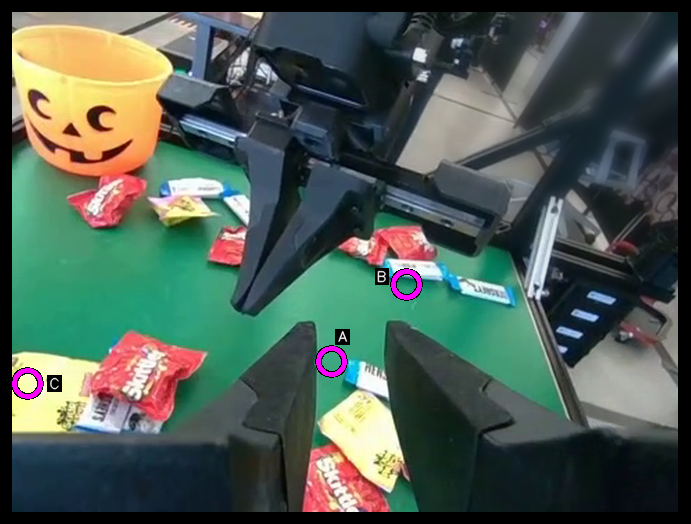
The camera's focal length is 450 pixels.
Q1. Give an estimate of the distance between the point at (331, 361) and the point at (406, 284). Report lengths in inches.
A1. The direct distance between the point at (331, 361) and the point at (406, 284) works out to 7.1 inches.

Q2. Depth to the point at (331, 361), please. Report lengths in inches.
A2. The distance between the lens and the point at (331, 361) is 17.7 inches.

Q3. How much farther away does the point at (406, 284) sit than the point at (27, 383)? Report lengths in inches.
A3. Along the depth axis, the point at (406, 284) lies beyond the point at (27, 383) by 10.5 inches.

